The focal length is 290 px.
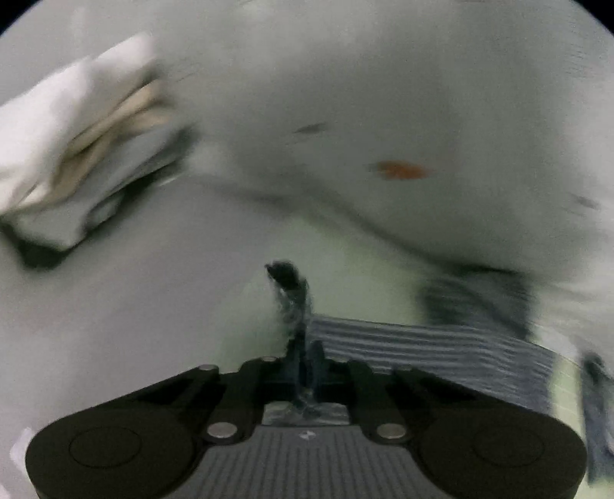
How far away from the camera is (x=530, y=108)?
0.20 metres

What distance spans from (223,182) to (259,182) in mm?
53

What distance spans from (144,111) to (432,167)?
356 mm

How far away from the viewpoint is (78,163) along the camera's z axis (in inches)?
7.58

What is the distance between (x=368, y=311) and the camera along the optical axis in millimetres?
304

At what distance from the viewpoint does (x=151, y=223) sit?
28.9 centimetres

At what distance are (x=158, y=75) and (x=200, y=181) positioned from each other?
0.18 meters

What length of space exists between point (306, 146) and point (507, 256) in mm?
322

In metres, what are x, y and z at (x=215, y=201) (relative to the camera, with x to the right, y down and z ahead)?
(-0.124, -0.094, 0.349)

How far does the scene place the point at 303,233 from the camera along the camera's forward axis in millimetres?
360

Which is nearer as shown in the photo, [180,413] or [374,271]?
[180,413]

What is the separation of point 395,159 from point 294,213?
0.501 feet

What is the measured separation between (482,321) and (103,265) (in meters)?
0.43

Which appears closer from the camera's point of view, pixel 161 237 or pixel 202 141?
pixel 161 237

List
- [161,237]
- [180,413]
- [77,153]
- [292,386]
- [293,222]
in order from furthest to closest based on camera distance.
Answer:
1. [293,222]
2. [161,237]
3. [77,153]
4. [292,386]
5. [180,413]

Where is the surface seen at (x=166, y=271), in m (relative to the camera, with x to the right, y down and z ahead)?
(-0.140, -0.003, 0.254)

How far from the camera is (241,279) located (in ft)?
0.92

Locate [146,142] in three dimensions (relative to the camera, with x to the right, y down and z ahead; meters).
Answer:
(-0.189, -0.152, 0.265)

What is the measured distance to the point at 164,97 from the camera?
0.30m

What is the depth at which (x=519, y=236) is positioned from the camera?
314 millimetres

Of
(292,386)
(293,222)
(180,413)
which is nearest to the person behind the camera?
(180,413)

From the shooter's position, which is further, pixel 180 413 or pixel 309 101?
pixel 309 101

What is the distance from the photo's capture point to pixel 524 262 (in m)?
0.34
